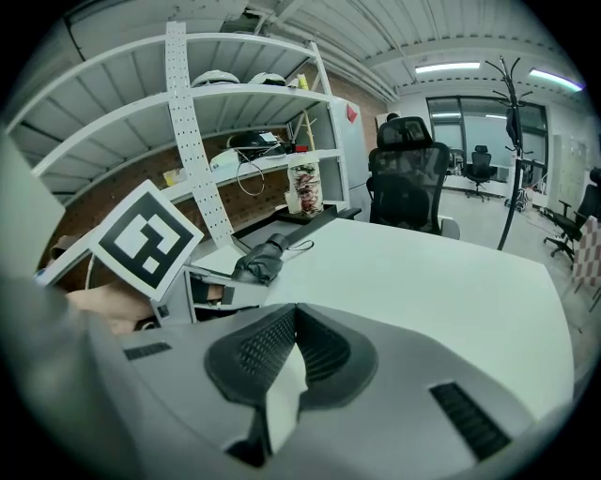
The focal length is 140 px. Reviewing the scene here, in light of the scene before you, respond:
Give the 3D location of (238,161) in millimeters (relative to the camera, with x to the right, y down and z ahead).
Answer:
(-297, -368, 622)

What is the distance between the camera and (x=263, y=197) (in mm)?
1389

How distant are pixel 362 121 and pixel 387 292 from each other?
3.247 meters

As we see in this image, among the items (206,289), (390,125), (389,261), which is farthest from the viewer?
(390,125)

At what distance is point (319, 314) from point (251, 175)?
51.99 inches

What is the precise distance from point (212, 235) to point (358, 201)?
1298 millimetres

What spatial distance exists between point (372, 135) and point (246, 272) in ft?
11.644

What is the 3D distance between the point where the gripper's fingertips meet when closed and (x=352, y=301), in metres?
0.118

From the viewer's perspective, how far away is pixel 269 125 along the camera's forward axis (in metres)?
1.137

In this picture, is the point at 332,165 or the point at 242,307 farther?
the point at 332,165

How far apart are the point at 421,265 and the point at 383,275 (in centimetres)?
7.3

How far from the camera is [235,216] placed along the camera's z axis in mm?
1257

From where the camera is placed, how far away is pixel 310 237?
380 millimetres

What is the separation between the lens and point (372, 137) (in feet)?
8.063

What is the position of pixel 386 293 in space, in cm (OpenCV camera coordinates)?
(12.4, 8.3, 17.6)

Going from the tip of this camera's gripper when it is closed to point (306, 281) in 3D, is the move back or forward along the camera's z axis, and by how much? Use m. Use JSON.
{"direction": "forward", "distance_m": 0.133}

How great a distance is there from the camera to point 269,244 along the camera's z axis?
248 mm

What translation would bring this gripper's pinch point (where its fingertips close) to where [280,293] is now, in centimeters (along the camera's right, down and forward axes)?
(-2.5, 4.3, 11.9)

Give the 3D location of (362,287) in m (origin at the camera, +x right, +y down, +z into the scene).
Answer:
(0.096, 0.078, 0.199)

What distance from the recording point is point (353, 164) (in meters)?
1.180

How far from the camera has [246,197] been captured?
1286 mm

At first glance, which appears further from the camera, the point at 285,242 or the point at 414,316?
the point at 285,242

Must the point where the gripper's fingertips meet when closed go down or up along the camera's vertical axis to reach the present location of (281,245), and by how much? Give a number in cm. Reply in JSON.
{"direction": "up", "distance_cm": 3.6}

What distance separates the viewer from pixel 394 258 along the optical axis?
233mm

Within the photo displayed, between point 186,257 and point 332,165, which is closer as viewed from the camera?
point 186,257

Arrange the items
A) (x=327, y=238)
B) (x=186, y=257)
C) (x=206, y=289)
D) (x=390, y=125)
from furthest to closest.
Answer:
(x=390, y=125) → (x=327, y=238) → (x=206, y=289) → (x=186, y=257)

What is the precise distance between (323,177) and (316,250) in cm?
116.7
